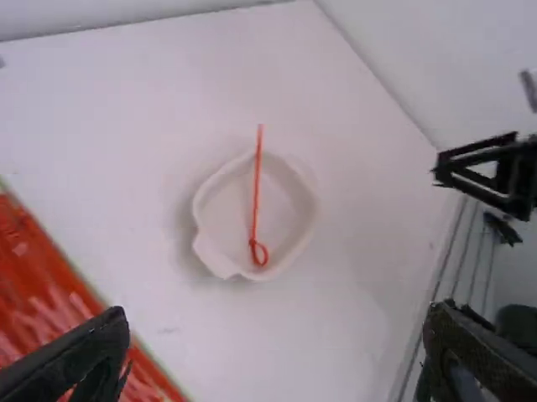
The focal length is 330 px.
Work out how far the dish at 211,254 is from the camera's viewpoint. I need it in centimeters. A rough figure will do. Write numbers in words. -> thirty-six centimetres
How far to the left or right of where the gripper is pointing is the dish at 211,254, in centimeters? A rough figure will do. Write numbers in words. -> seven centimetres left
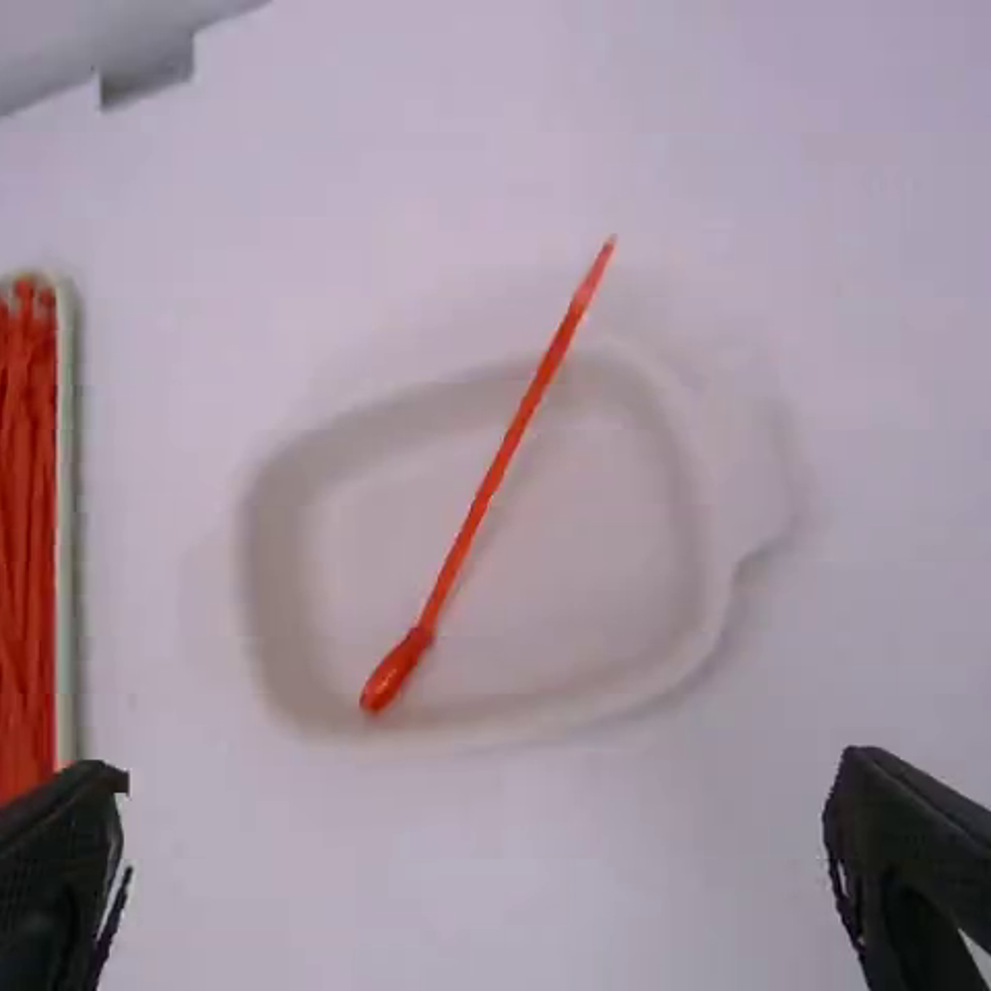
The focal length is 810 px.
Work out how far the dish at 729,498 is from the camera's viewpoint. I need it in centimeters. A rough figure will do. Write numbers in words. -> twenty-eight centimetres
How far to the left or right of where the gripper is pointing is the dish at 729,498, in centimeters? A rough figure will do. Write numbers in words. -> nine centimetres right
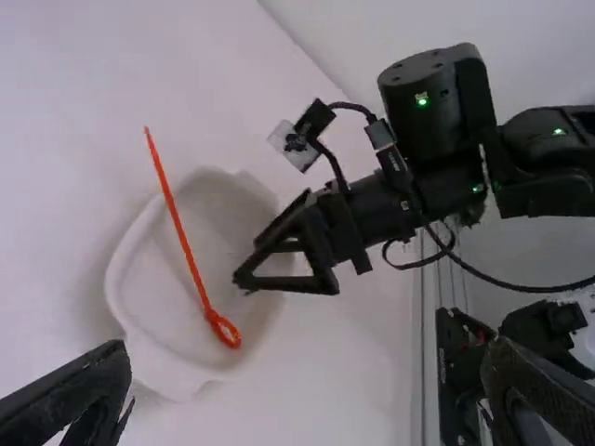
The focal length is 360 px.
Work out how far the shallow white dish at 125,269 is from the camera's viewpoint. I need it in centimeters. A rough figure will do. Write numbers in words. -> twenty-eight centimetres
How far to the left or right of where the gripper is pointing is the shallow white dish at 125,269, in centimeters? A rough figure will do. Write numbers in words. -> fourteen centimetres left
